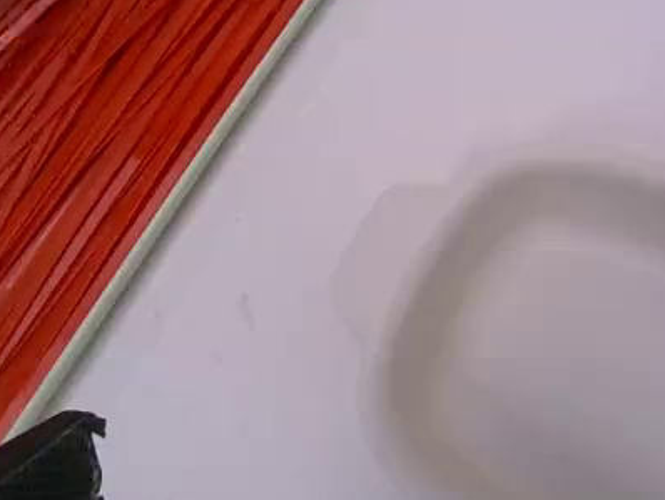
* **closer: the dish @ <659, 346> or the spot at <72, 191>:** The dish @ <659, 346>.
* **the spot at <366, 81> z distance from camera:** 314 millimetres.
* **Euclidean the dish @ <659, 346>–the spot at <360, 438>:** 120 millimetres.
